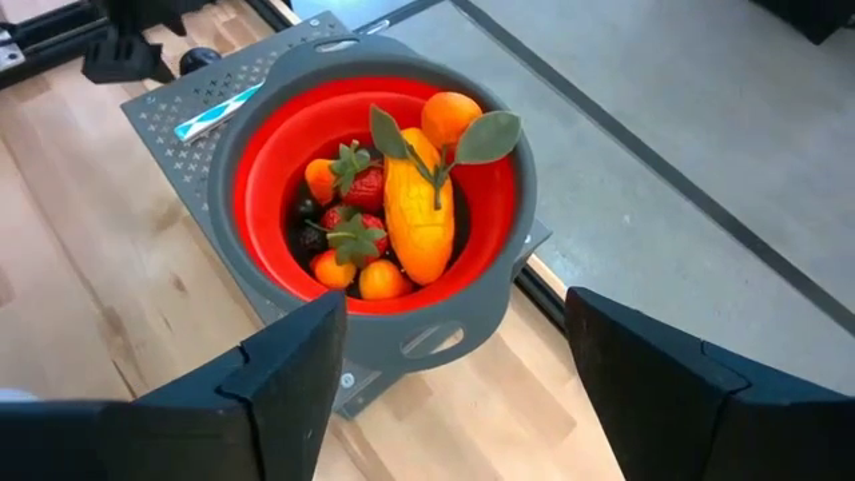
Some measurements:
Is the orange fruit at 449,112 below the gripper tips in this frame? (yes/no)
No
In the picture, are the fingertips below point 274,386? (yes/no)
No
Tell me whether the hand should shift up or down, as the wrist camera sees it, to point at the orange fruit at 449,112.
Up
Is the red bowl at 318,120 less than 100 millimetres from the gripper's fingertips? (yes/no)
No
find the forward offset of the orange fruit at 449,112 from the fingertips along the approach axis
About 197 millimetres
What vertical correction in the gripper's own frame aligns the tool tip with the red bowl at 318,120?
Up 24 millimetres
